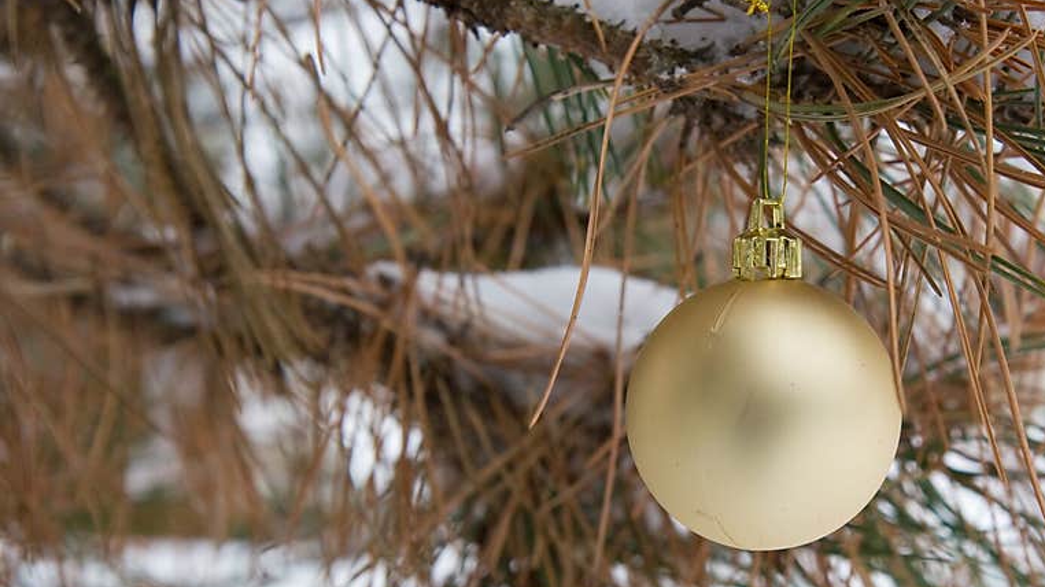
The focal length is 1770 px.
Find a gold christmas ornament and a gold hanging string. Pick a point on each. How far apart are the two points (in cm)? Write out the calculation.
Gold christmas ornament: pixel (763, 402), depth ≈ 31.5 cm
Gold hanging string: pixel (767, 209), depth ≈ 33.7 cm
Offset across the image ≈ 3.7 cm
Depth offset = 33.7 - 31.5 = 2.2 cm
Distance = sqrt(offset across the image^2 + depth offset^2) = sqrt(3.7^2 + 2.2^2) = 4.3 cm
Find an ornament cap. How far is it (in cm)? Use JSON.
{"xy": [767, 246], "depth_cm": 33.8}
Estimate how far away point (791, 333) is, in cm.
31.8
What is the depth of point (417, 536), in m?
0.49
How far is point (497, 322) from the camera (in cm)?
49.7
